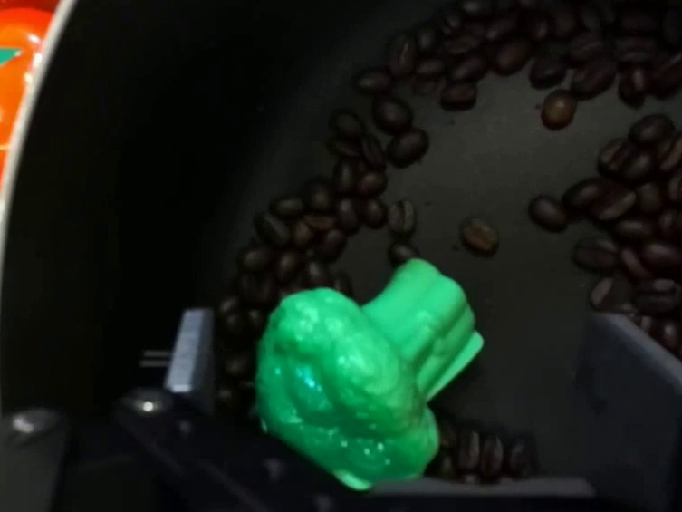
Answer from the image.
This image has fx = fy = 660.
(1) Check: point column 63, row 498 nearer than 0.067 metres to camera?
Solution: no
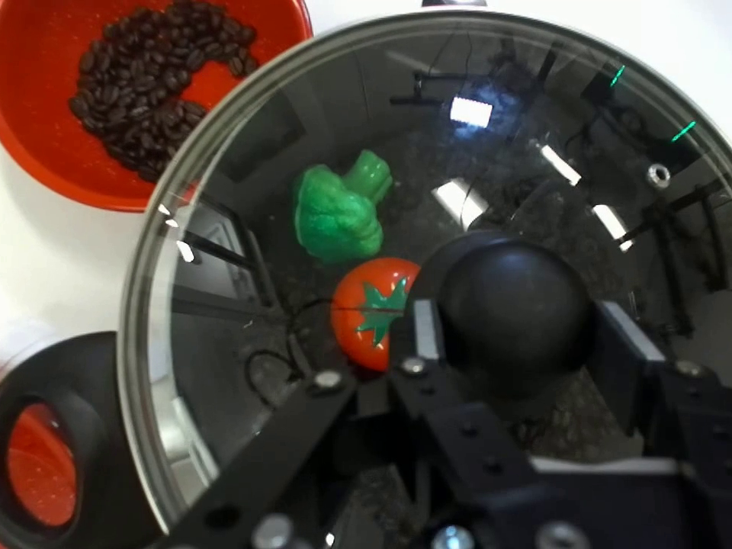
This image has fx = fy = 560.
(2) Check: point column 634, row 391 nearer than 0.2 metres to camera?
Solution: yes
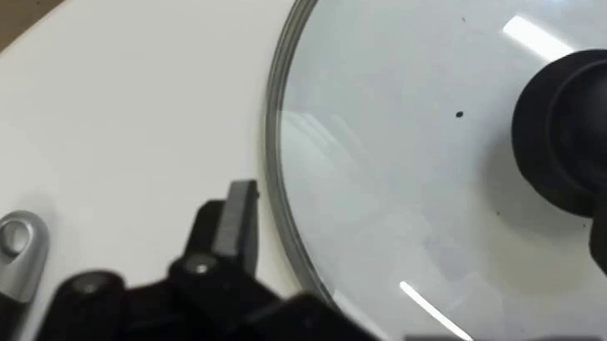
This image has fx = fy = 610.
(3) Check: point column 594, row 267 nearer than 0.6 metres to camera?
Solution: yes
